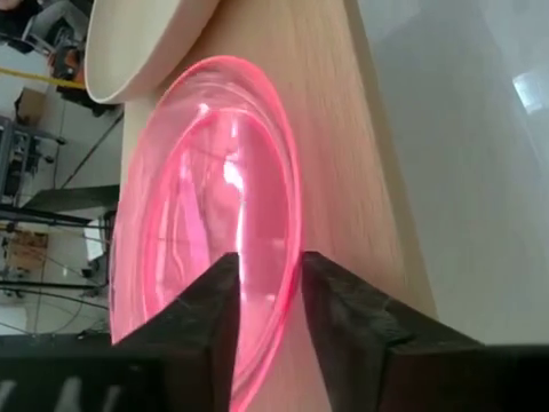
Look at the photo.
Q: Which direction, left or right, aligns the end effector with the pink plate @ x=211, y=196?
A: Left
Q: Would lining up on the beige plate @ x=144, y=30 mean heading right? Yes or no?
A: No
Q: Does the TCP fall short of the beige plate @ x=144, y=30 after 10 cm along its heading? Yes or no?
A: Yes
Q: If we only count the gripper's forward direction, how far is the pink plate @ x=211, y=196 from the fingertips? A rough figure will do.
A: 0.06 m
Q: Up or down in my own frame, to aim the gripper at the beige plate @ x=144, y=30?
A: Up
